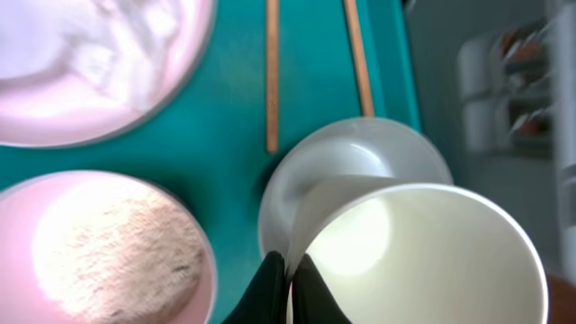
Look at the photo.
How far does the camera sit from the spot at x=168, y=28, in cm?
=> About 17.2 cm.
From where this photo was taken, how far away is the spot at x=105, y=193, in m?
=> Roughly 0.171 m.
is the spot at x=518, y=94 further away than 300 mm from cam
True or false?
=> False.
